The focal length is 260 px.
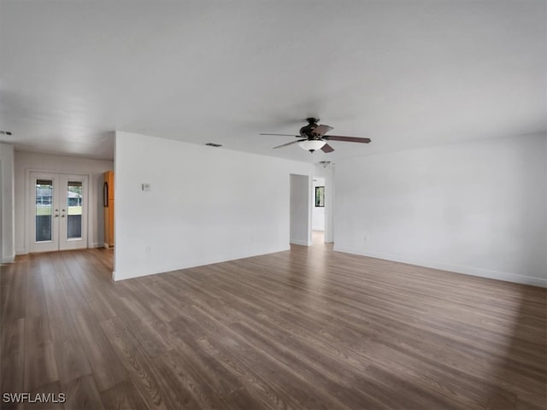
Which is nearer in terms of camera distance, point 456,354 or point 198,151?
point 456,354

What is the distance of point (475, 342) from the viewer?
2523mm

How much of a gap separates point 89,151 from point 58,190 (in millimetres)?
1629

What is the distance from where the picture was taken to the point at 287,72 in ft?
7.61

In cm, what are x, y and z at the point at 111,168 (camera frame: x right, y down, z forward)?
(-481, -108, 768)

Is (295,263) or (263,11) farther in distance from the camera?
(295,263)

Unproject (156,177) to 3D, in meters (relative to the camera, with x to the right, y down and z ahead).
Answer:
(-2.16, -0.51, 4.79)

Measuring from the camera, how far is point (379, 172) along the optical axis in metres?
6.21

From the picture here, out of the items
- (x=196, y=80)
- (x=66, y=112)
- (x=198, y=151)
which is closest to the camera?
(x=196, y=80)

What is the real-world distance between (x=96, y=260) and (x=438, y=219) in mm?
7479

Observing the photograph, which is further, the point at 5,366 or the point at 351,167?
the point at 351,167

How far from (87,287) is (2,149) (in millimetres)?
3937

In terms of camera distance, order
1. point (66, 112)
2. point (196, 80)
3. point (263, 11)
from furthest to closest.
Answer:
point (66, 112) > point (196, 80) > point (263, 11)

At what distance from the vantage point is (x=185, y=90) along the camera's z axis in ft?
9.04

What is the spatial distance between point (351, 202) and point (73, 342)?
19.8 ft

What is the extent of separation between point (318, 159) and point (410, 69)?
190 inches

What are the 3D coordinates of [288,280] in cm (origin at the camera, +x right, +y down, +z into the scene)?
(26, 130, 446)

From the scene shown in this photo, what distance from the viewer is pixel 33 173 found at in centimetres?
647

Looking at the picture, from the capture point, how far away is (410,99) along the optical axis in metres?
2.90

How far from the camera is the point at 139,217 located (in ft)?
15.1

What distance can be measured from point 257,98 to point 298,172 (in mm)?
4754

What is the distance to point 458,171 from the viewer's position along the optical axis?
5.04m

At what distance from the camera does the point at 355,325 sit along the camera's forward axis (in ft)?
9.32
